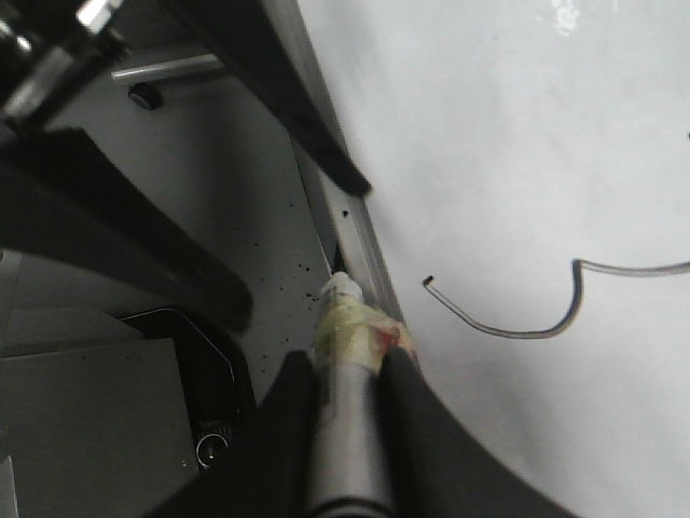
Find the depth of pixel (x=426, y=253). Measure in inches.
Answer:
9.0 in.
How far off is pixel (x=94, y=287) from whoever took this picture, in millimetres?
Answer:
1236 mm.
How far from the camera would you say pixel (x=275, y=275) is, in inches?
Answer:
47.2 in.
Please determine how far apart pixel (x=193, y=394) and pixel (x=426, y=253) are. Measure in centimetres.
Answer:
96.0 cm.
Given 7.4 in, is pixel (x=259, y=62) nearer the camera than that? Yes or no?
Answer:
Yes.
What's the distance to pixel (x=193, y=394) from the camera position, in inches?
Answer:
42.2 in.
